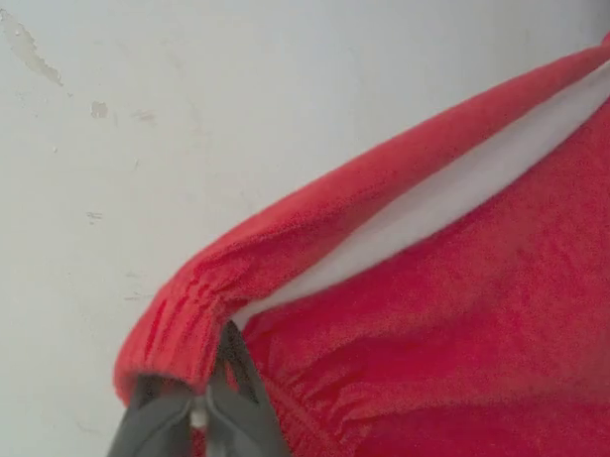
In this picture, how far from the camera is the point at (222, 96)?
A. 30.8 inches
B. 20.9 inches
B

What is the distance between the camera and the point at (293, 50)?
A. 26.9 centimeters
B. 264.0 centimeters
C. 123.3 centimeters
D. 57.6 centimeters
D

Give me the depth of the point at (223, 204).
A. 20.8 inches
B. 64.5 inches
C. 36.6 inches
A

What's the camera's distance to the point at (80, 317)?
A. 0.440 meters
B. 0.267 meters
A

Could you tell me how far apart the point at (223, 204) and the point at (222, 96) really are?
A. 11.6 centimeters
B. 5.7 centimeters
A

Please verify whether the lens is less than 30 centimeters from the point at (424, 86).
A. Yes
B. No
B

